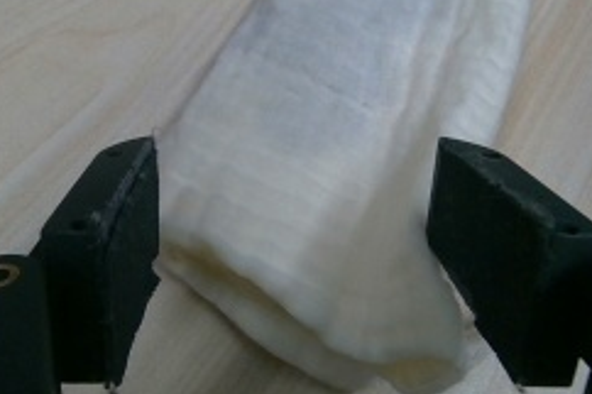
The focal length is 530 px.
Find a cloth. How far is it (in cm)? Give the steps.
Location: (343, 130)
Edges: (208, 70), (498, 129)
Size in pixels = sqrt((498 - 208)**2 + (129 - 70)**2) = 296 px
Actual size ~ 7.9 cm
Distance from the camera = focal length * actual size / size in pixels = 530 * 7.9 / 296 = 14.1 cm
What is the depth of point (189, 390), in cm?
11.8
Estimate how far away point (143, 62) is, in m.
0.157
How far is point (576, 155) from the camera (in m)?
0.153
